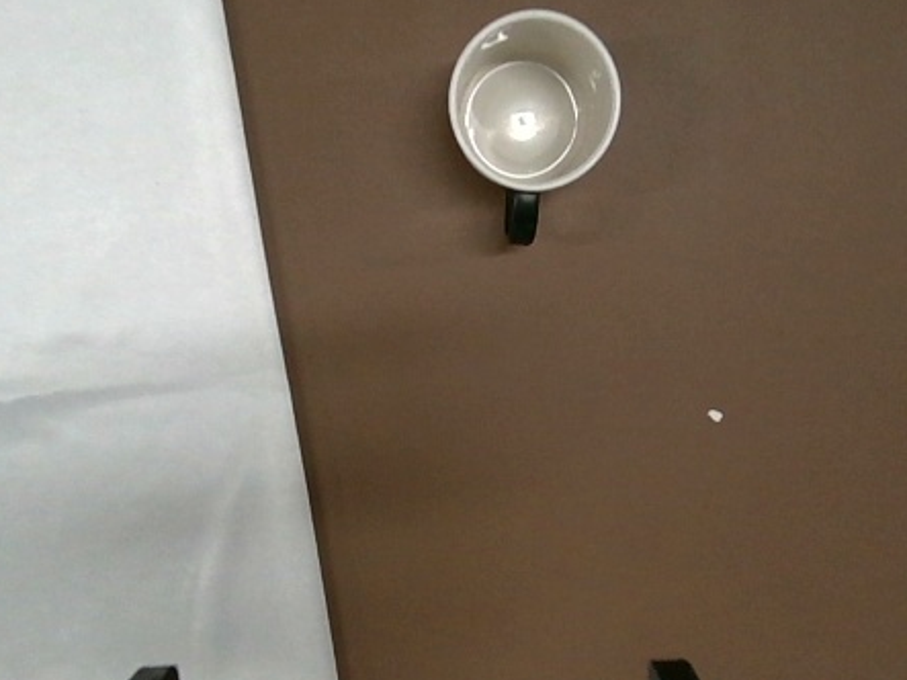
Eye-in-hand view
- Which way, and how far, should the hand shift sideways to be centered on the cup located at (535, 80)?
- Best guess: 0.06 m to the right.
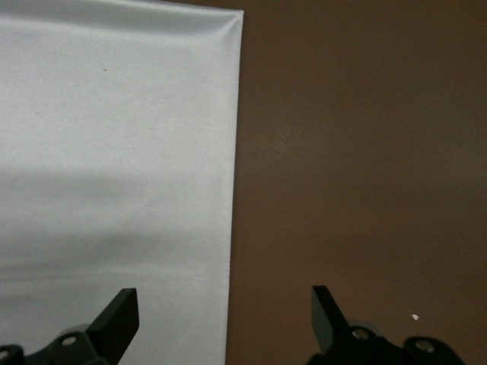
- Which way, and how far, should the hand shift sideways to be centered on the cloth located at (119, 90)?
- Best guess: 0.14 m to the left.
